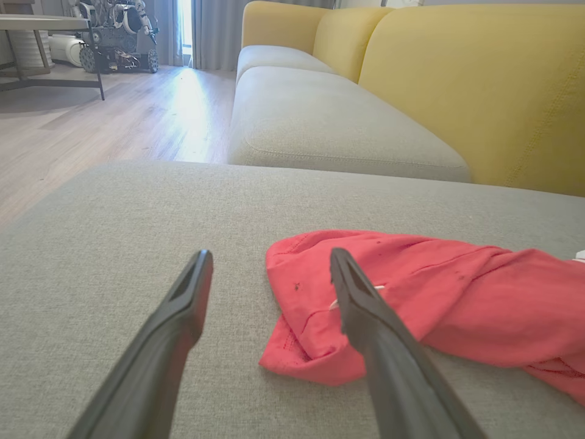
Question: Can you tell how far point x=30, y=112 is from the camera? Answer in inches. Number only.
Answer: 61.3

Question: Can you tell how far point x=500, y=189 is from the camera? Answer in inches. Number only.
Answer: 20.0

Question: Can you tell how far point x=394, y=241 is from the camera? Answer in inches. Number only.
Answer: 9.3

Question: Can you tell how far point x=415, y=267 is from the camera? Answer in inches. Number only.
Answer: 8.8

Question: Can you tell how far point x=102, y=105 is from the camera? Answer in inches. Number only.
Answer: 71.3

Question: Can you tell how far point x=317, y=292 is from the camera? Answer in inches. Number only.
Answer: 8.2

